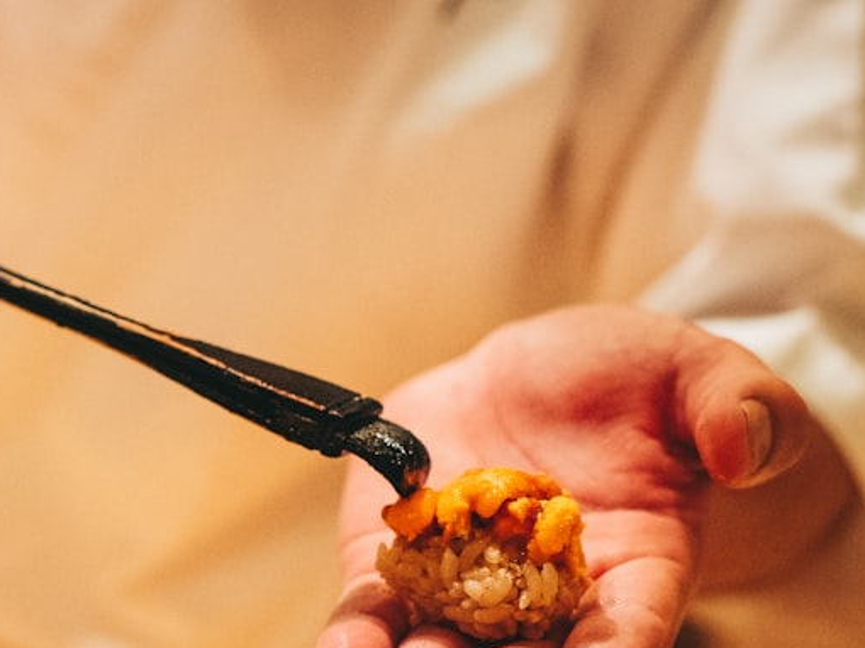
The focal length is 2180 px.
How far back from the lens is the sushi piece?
It's about 493 mm away.
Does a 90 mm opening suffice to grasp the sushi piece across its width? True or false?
True.
